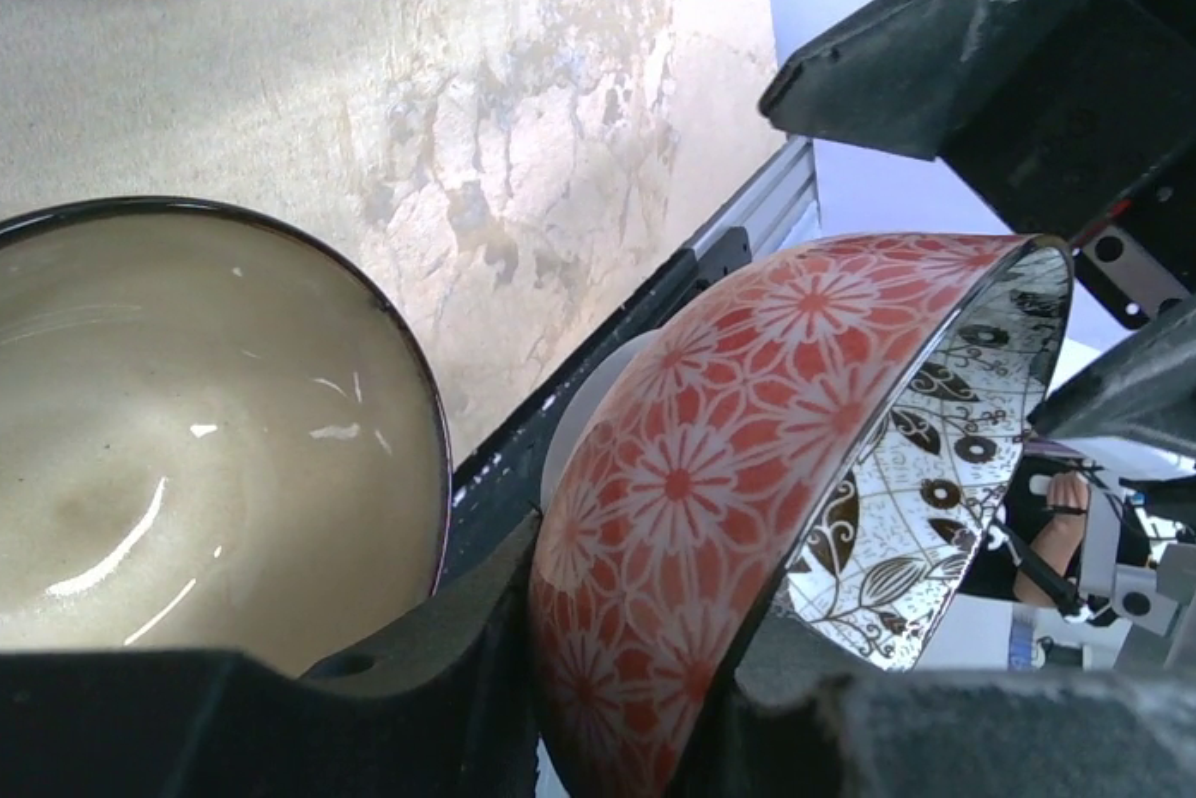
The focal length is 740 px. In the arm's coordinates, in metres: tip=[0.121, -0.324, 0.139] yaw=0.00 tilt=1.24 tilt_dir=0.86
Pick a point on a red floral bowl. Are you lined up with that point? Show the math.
Red floral bowl: at (795, 455)
Spot straight below the gripper: (289, 480)
Error right in the picture ≈ -0.055 m (as if seen from straight overhead; perspective puts the point's pixel right of the landing spot)
Error up in the picture ≈ 0.021 m
Picture right, in the arm's axes = (cos(yaw), sin(yaw)) = (cos(0.00), sin(0.00)) = (1.000, 0.000)
Picture up, in the arm's axes = (-sin(yaw), cos(yaw)) = (0.000, 1.000)
Move = error right * picture right + error up * picture up = -0.055 * (1.000, 0.000) + 0.021 * (0.000, 1.000) = (-0.055, 0.021) m
Target = tip + move = (0.121, -0.324) + (-0.055, 0.021) = (0.066, -0.303) m
Length of the move = sqrt((-0.055)^2 + 0.021^2) = 0.059 m
Lined up (within 0.02 m)? 0.059 >= 0.02, so no
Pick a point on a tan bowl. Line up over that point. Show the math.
Tan bowl: at (184, 455)
Spot straight below the gripper: (289, 480)
Error right in the picture ≈ -0.017 m
Error up in the picture ≈ 0.007 m
Picture right, in the arm's axes = (cos(yaw), sin(yaw)) = (cos(0.00), sin(0.00)) = (1.000, 0.000)
Picture up, in the arm's axes = (-sin(yaw), cos(yaw)) = (0.000, 1.000)
Move = error right * picture right + error up * picture up = -0.017 * (1.000, 0.000) + 0.007 * (0.000, 1.000) = (-0.017, 0.007) m
Target = tip + move = (0.121, -0.324) + (-0.017, 0.007) = (0.104, -0.317) m
Length of the move = sqrt((-0.017)^2 + 0.007^2) = 0.018 m
Lined up before moving (within 0.02 m)? 0.018 < 0.02, so yes
